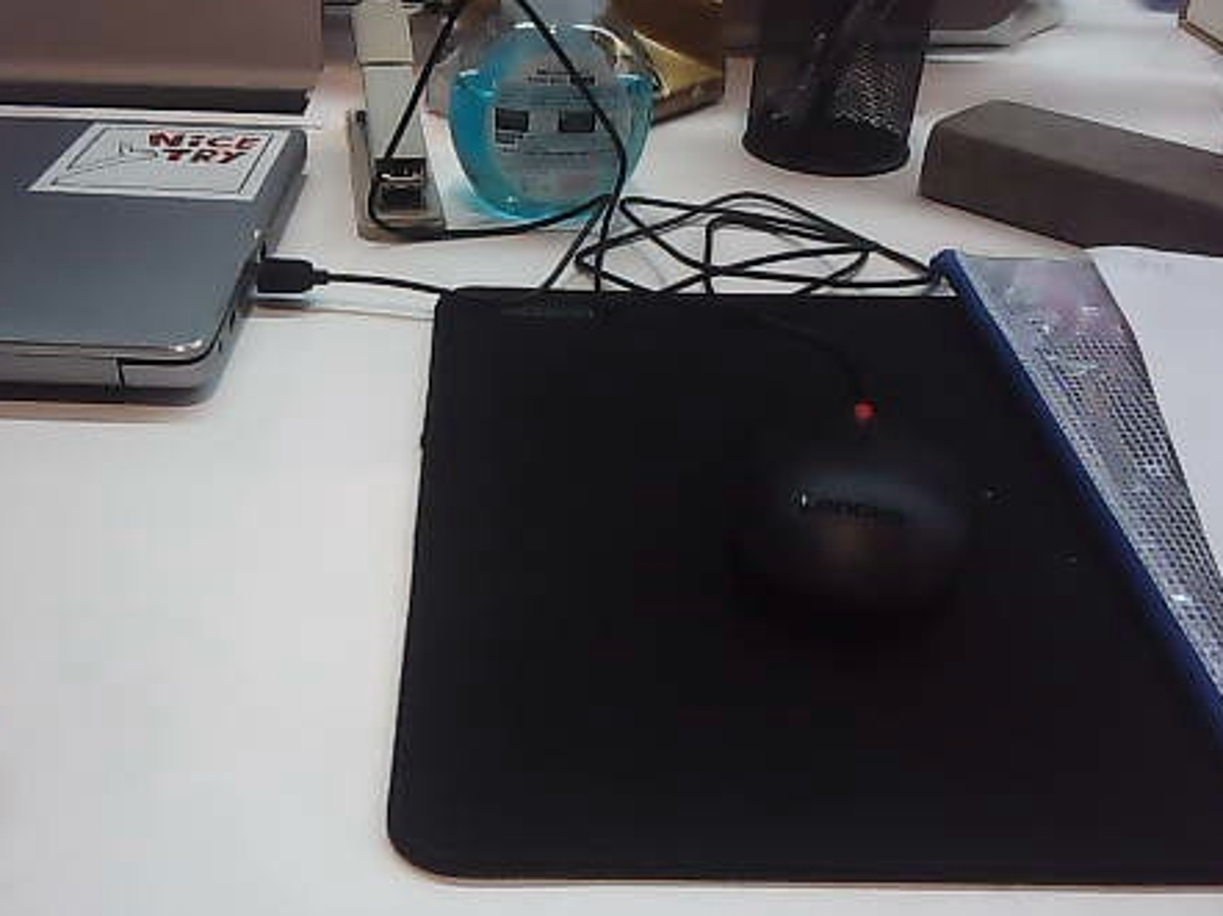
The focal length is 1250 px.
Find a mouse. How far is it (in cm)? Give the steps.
Pixel: (853, 510)
Edges: (740, 511), (969, 511)
Size in the image = 969 - 740 = 229 px
True size ≈ 5.9 cm
Distance = focal length · true size / size in the image = 1250 · 5.9 / 229 = 32.2 cm
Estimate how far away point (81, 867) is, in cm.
26.2
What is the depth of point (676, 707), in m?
0.302
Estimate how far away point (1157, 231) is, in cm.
53.6
